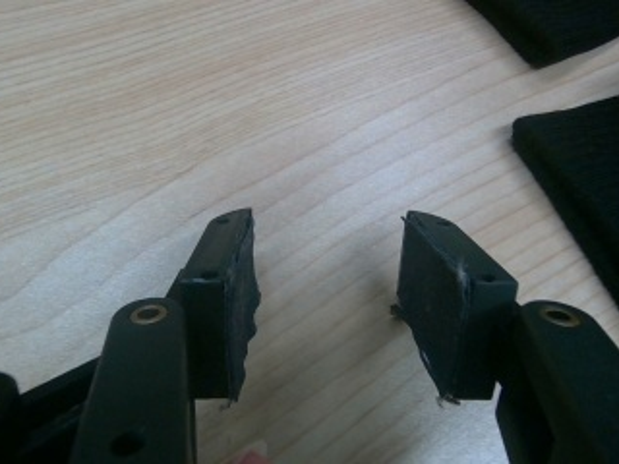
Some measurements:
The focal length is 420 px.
The camera sees the spot at (306, 43) at a depth of 14.3 cm.
The range from the camera to the spot at (60, 240) is 10.9 cm.
Relative to the camera, the spot at (391, 53) sits at a depth of 14.5 cm.
The scene depth at the spot at (556, 138) is 12.9 cm.
The spot at (314, 300) lies at roughly 11.0 cm from the camera.
Measured point to point, the spot at (556, 138) and the spot at (391, 53) are 5.9 cm apart.
